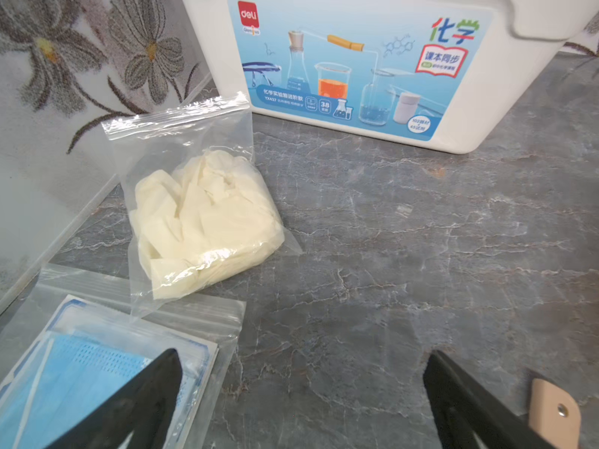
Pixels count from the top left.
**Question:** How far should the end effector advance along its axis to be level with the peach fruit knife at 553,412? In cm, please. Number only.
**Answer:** 2.0

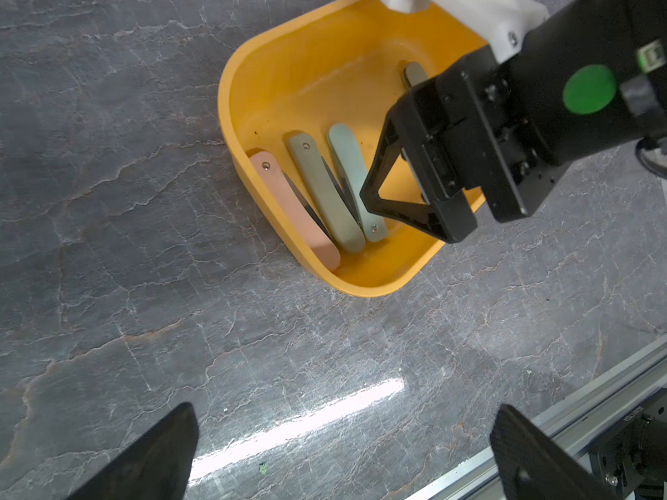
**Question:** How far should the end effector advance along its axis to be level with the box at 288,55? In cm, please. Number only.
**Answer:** 17.7

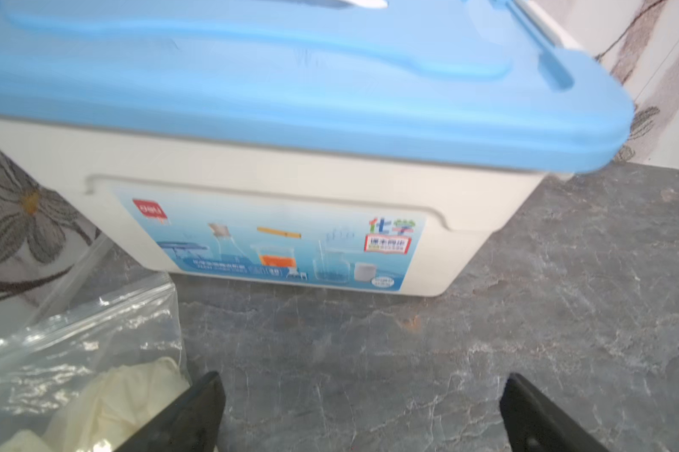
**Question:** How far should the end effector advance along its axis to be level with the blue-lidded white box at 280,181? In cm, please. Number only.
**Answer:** 7.3

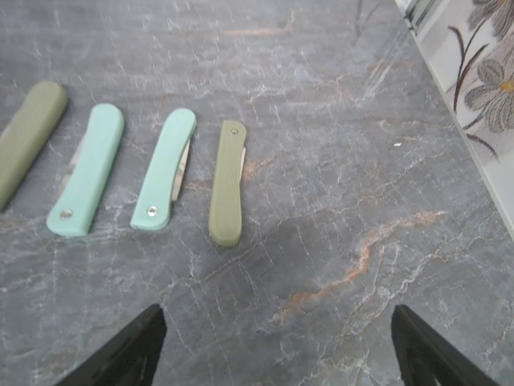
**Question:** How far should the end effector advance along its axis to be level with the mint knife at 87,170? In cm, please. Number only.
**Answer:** 8.7

